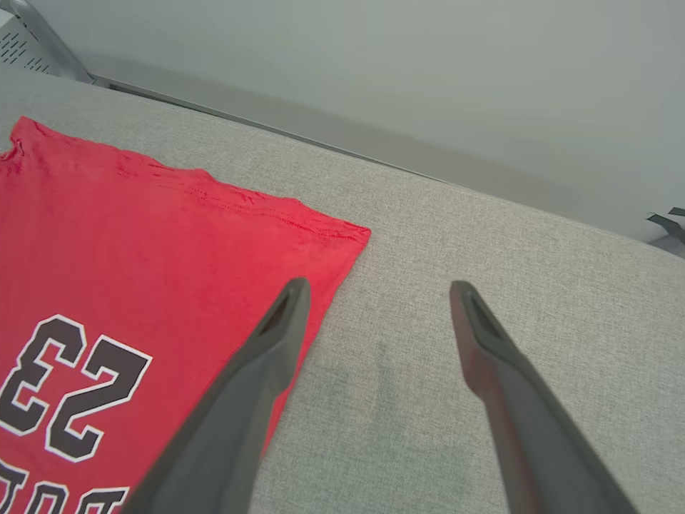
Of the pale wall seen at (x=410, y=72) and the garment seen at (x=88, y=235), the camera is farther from the pale wall.
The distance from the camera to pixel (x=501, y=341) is 8.0 centimeters.
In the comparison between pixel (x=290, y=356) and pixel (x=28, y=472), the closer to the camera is pixel (x=290, y=356).
